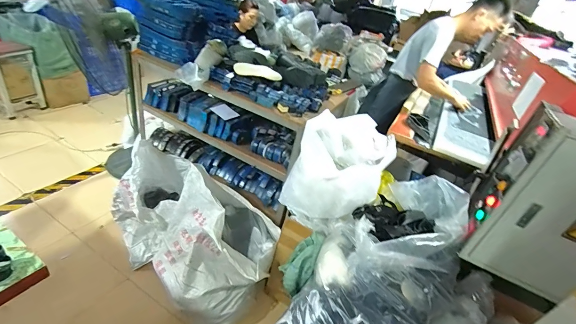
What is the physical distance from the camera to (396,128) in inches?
56.01

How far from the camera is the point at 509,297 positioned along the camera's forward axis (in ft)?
3.499

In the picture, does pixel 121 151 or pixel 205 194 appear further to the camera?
pixel 121 151

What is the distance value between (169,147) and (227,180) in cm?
44.7

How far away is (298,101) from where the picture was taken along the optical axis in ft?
4.544

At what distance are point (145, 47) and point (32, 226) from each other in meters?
1.170

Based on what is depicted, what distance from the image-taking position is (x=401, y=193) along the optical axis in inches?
46.59

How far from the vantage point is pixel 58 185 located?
1924mm

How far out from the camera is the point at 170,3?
58.53 inches

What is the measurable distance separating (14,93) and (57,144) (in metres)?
0.453

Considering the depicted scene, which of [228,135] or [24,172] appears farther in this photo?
[24,172]

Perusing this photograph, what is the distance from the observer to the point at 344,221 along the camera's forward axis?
50.22 inches

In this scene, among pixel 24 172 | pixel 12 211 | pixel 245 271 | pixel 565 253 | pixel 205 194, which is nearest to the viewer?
pixel 565 253

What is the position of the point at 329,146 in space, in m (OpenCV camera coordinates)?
(0.188, -0.070, 1.333)

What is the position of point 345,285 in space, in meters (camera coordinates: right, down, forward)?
(0.195, 0.422, 0.997)

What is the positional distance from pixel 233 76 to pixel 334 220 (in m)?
0.824

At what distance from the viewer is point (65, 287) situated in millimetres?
1449

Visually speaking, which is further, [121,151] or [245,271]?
[121,151]

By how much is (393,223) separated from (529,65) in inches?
46.53

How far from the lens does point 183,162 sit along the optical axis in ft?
5.634

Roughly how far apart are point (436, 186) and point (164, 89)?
1.497m

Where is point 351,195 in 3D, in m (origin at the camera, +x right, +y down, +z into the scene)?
(0.253, 0.135, 1.167)

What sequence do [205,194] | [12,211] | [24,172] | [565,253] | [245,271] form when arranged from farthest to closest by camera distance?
[24,172] > [12,211] > [205,194] > [245,271] > [565,253]
